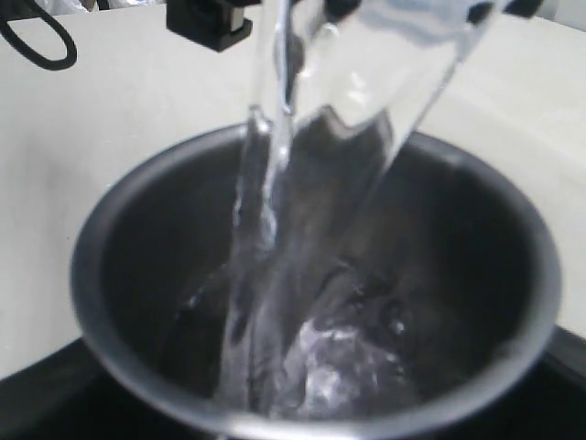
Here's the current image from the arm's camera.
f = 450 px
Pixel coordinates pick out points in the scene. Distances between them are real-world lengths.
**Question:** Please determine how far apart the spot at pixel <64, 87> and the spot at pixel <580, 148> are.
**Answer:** 33.0 centimeters

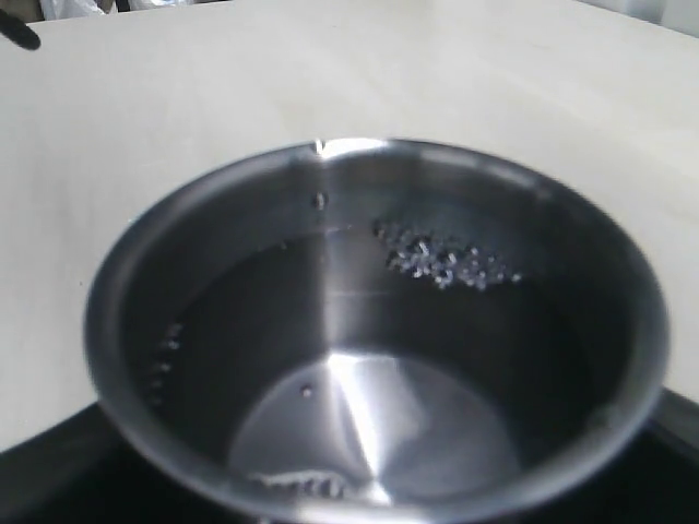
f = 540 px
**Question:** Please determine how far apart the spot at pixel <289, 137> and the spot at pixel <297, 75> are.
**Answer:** 9.2 centimeters

